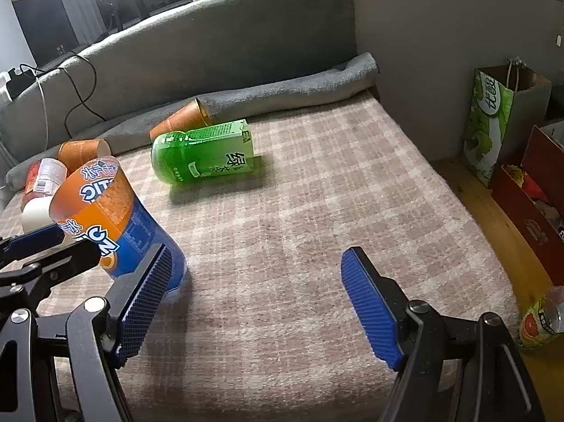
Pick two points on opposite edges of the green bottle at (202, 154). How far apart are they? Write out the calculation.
True size ≈ 5.8 cm
Opposite edges: (198, 129), (206, 176)
Size in the image = √((206 − 198)² + (176 − 129)²) = 48 px
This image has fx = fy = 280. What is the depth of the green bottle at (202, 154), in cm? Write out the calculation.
Distance from the camera = focal length × true size ÷ size in the image = 280 × 5.8 ÷ 48 = 33.8 cm
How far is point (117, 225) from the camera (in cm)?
17.1
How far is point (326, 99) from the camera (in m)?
0.405
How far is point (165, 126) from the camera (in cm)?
38.2
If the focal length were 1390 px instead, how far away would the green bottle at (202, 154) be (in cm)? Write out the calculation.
Distance from the camera = focal length × true size ÷ size in the image = 1390 × 5.8 ÷ 48 = 168.0 cm
